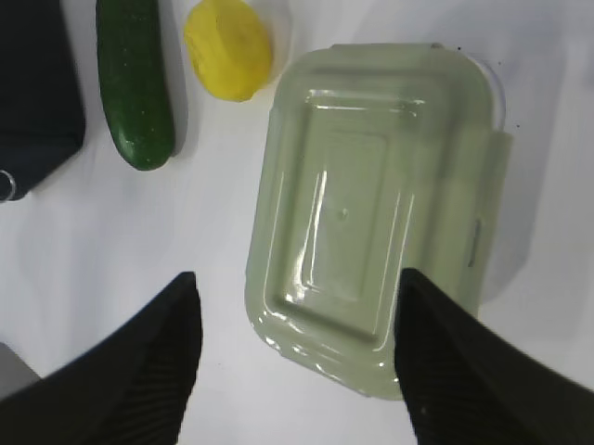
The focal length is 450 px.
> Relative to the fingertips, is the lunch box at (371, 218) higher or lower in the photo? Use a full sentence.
In the photo, the lunch box at (371, 218) appears higher than the fingertips.
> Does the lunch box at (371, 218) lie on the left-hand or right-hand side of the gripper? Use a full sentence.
Aligning the TCP with the lunch box at (371, 218) requires a shift to the right.
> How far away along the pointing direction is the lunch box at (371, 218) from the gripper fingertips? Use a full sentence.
Along the gripper's pointing direction, the lunch box at (371, 218) lies ahead of the fingertips by 7.2 cm.
